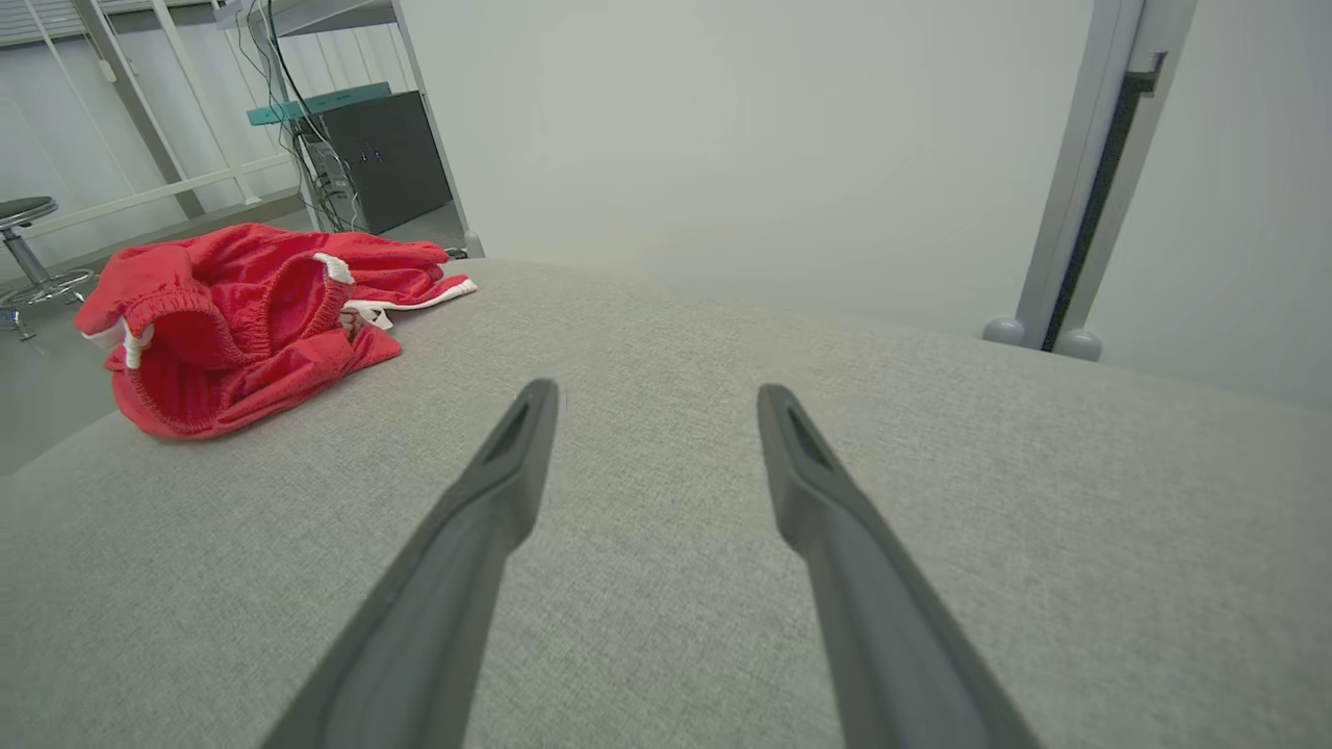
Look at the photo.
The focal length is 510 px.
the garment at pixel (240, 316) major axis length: 24.3 centimeters
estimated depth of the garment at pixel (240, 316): 32.9 centimeters
